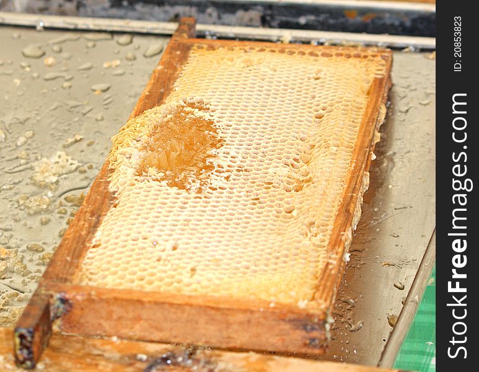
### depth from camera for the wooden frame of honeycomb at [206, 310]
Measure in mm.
Approx. 874 millimetres.

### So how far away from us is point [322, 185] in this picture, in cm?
Approx. 98.6 centimetres.

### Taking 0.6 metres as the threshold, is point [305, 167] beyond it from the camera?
Yes.

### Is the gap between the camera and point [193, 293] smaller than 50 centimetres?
No.

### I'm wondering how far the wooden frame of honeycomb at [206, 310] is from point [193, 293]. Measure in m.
Approx. 0.022 metres.

